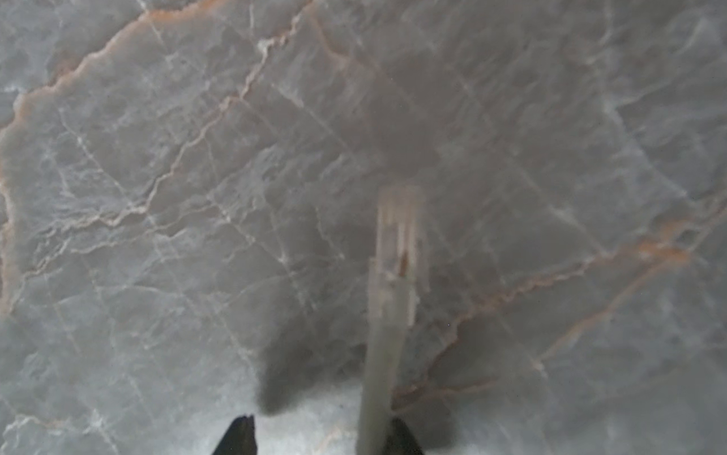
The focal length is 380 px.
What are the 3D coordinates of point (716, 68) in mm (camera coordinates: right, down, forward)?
(71, -30, 86)

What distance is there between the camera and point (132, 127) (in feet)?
0.30

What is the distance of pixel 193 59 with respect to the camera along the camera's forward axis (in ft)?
0.29

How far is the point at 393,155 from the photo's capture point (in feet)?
0.30

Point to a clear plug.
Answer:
(396, 242)

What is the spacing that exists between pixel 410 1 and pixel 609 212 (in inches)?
2.44

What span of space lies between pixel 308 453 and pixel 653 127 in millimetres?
109

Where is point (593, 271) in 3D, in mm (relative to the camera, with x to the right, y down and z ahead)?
(51, 9, 93)

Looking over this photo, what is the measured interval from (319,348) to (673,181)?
0.09 meters

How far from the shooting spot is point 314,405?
101mm

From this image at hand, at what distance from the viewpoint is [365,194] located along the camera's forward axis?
0.09m

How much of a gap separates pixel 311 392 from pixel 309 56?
80 millimetres

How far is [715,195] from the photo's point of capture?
90 mm

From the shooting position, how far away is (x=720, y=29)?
0.09m

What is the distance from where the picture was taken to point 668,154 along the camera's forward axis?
8.9cm
